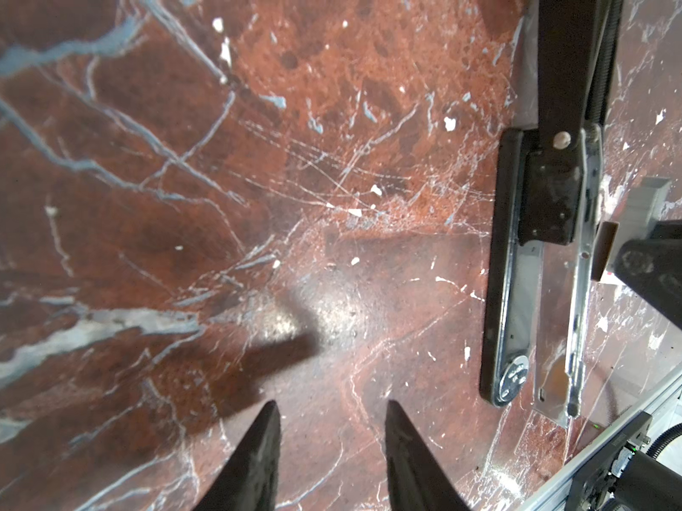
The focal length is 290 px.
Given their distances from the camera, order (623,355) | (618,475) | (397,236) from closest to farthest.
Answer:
1. (397,236)
2. (623,355)
3. (618,475)

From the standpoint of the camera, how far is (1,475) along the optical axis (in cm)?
7.0

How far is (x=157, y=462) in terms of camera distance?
0.089 m

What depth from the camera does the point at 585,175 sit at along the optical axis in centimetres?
11.9

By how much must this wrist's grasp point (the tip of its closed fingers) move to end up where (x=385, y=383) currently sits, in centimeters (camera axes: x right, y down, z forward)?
(2.5, 0.5, 4.1)

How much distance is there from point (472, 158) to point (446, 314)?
0.070 metres

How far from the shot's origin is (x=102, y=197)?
0.221 ft

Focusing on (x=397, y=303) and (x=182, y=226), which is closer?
(x=182, y=226)

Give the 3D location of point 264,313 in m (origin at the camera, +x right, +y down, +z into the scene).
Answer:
(-0.026, 0.018, 0.096)

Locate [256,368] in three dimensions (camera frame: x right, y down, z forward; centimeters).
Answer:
(-3.0, 3.7, 9.9)

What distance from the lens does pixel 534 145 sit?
130 millimetres

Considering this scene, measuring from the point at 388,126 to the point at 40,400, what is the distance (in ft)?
0.413

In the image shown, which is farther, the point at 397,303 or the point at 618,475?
the point at 618,475

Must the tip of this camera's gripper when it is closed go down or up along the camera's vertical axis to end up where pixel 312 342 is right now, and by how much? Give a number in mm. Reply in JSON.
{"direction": "up", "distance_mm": 20}

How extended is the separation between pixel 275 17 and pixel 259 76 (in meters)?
0.015

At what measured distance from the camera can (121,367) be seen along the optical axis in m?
0.078

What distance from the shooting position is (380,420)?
0.139 meters

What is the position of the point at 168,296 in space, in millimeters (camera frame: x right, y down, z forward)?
(-49, 11, 80)

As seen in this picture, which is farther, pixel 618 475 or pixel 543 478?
pixel 618 475

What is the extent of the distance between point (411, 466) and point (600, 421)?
406mm

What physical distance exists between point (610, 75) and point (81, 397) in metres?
0.199

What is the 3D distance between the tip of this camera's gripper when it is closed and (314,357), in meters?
0.022

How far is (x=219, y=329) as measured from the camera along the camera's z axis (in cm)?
8.9

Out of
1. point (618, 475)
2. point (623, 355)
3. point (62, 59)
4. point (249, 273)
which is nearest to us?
point (62, 59)

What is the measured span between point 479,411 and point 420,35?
0.196m

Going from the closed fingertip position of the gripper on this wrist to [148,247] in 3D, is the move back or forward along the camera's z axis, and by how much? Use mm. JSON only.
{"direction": "back", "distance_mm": 20}

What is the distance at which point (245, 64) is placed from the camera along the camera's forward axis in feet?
0.249
